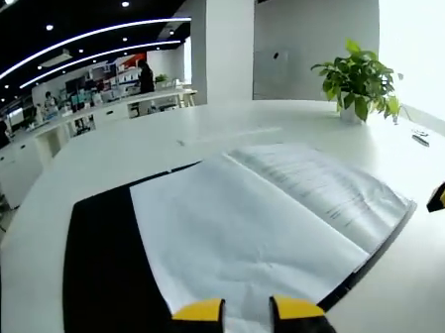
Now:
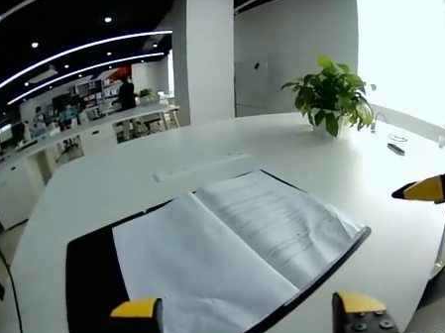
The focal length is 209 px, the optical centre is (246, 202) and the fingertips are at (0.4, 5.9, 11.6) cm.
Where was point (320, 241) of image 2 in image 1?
[377, 206]
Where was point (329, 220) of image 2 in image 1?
[380, 189]
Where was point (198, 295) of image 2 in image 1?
[248, 259]
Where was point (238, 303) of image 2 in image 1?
[304, 269]
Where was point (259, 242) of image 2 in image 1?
[313, 202]
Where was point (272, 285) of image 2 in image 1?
[339, 248]
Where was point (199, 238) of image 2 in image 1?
[242, 195]
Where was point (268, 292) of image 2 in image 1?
[336, 256]
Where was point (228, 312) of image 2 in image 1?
[293, 280]
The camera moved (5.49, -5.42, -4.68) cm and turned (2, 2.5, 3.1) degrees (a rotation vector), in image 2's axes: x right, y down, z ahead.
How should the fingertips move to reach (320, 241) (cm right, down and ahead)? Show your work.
Same point in image 1: (377, 206)
Lens distortion: too large to triangulate
Depth ≈ 29.9 cm
Right of the camera ≈ 11.3 cm
Down from the camera ≈ 5.8 cm
Offset = (right, down, depth) − fingertips = (11.3, 5.8, 29.9) − (0.4, 5.9, 11.6) = (10.9, -0.1, 18.3) cm
Would the fingertips close on that exact spot? no
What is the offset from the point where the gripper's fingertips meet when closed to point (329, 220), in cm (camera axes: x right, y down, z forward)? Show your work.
Same point in image 1: (380, 189)
Lens distortion: too large to triangulate
Depth ≈ 33.6 cm
Right of the camera ≈ 14.2 cm
Down from the camera ≈ 3.0 cm
Offset = (right, down, depth) − fingertips = (14.2, 3.0, 33.6) − (0.4, 5.9, 11.6) = (13.8, -2.9, 22.0) cm
Would the fingertips close on that exact spot? no
